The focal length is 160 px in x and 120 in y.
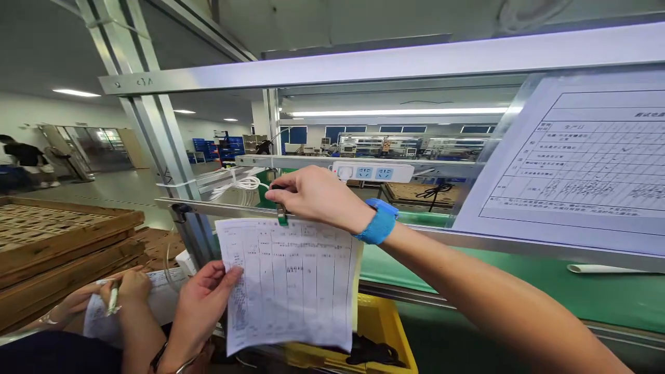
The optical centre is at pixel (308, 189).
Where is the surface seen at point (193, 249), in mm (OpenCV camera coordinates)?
(-255, 177, 360)

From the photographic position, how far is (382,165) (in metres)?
0.358

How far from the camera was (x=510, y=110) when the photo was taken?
140mm

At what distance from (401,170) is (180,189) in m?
0.433

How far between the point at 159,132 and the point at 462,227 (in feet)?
1.449

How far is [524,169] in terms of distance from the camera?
161 mm

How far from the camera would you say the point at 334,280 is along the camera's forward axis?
0.869 feet

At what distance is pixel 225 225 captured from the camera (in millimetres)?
247

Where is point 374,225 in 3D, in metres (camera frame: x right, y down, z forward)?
(0.056, 0.041, 0.137)

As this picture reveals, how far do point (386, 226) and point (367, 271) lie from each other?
0.265 metres

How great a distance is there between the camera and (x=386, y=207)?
157 mm

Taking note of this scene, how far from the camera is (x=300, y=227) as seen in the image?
0.241m

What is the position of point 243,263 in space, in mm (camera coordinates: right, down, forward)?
(-107, 163, 268)

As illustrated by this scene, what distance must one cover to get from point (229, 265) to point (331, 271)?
16.6cm

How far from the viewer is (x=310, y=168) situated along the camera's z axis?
0.582ft

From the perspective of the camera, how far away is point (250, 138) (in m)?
4.489
